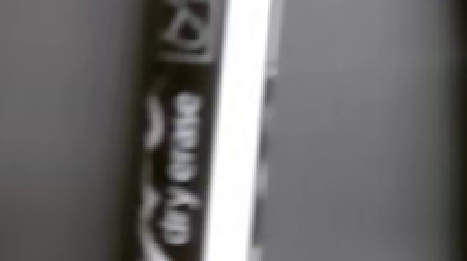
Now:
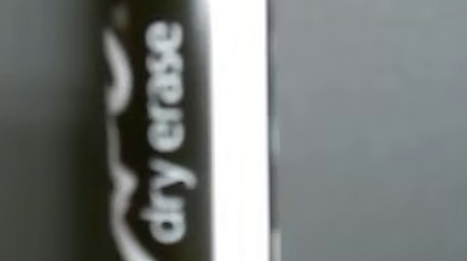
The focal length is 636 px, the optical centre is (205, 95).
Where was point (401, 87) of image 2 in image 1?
[303, 24]
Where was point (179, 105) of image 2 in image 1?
moved
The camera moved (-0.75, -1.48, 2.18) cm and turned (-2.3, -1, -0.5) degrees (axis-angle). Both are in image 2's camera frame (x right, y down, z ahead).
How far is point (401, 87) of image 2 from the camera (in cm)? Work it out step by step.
Match in image 1: (303, 24)
Lens distortion: small
Corrected for the turn = (303, 24) rotated by (2.3, 1, 0.5) degrees = (316, -1)
Shift in y = -1 − 87 = -88 px
Pixels from centre = -1 − 95 = -96 px
Depth = (focal length × move down − pixels from centre × move ahead) ÷ shift = (636 × (-1.48) − (-96) × 2.18) ÷ (-88) = (-941.28 − (-209.28)) ÷ (-88) = -732 ÷ (-88) = 8.3 cm
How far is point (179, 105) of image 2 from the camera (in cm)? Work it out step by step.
Match in image 1: it moved, so can't triangulate
Depth ≈ 6.1 cm
